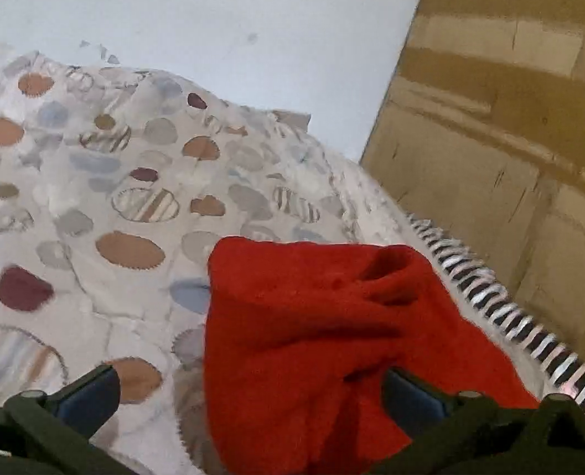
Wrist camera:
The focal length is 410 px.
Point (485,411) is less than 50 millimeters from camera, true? no
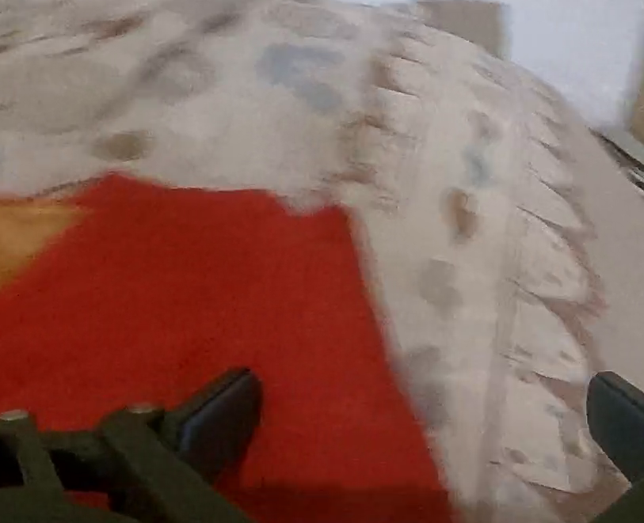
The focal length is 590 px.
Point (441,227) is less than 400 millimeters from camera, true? yes
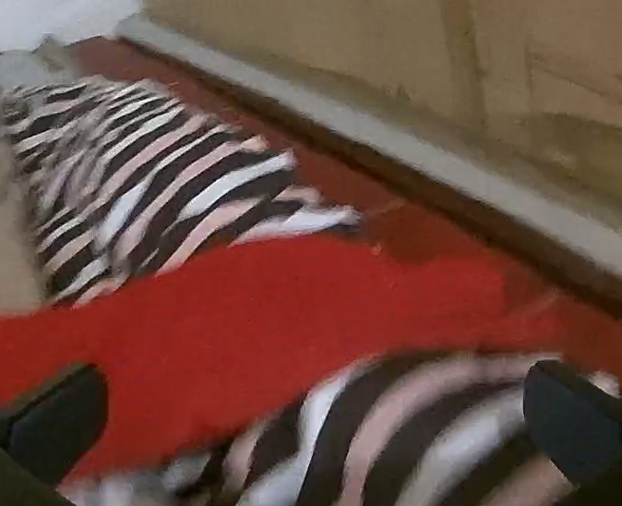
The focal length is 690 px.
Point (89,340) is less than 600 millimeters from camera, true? yes
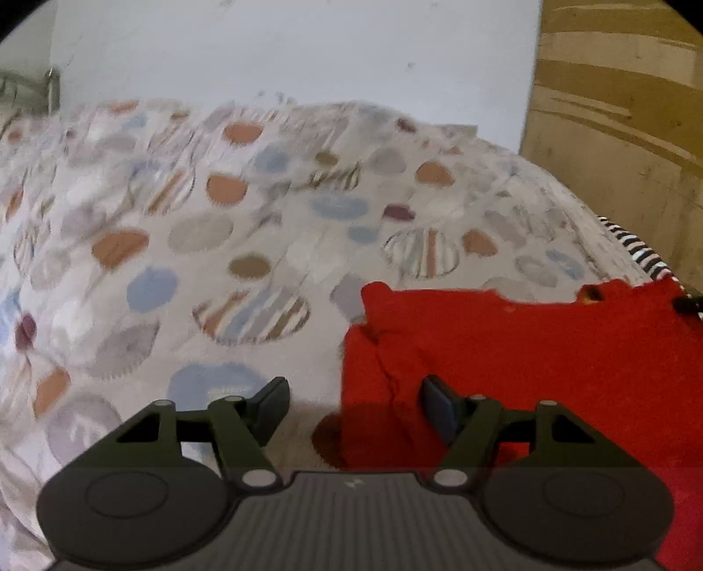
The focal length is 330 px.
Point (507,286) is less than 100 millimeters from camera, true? no
